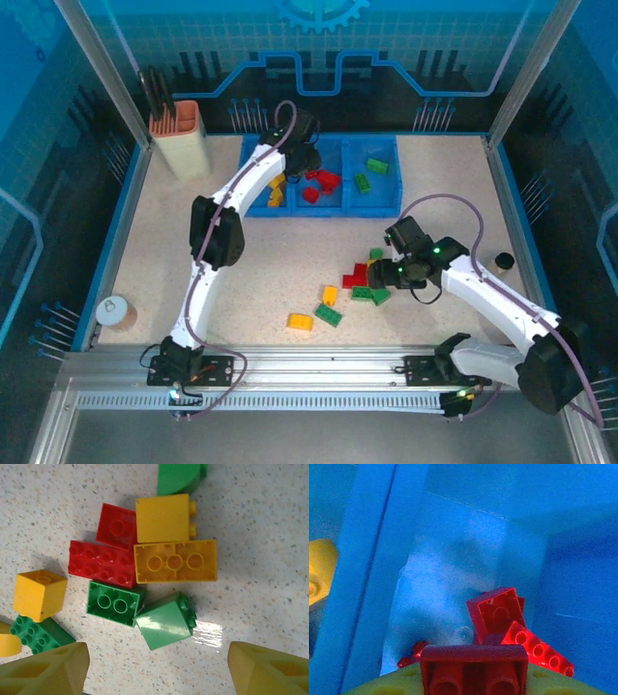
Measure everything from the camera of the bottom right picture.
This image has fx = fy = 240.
Measured in 3D, the distance from pixel (600, 612) to the red brick at (473, 683) is 12.6cm.
The wall at (377, 565) sits 8.2cm from the camera.
Looking through the camera, pixel (361, 570) is about 8.0cm away.
